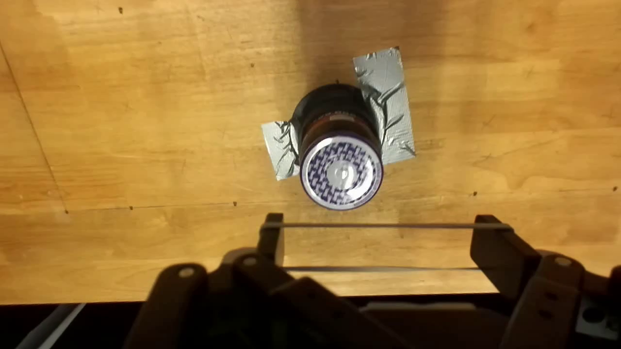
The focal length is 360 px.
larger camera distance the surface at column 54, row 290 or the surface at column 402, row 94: the surface at column 54, row 290
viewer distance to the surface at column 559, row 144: 400 millimetres
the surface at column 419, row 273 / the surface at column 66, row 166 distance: 466 millimetres
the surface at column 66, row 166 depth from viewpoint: 434 millimetres
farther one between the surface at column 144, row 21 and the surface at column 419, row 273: the surface at column 419, row 273
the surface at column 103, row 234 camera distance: 471 millimetres
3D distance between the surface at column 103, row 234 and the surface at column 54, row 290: 132 millimetres
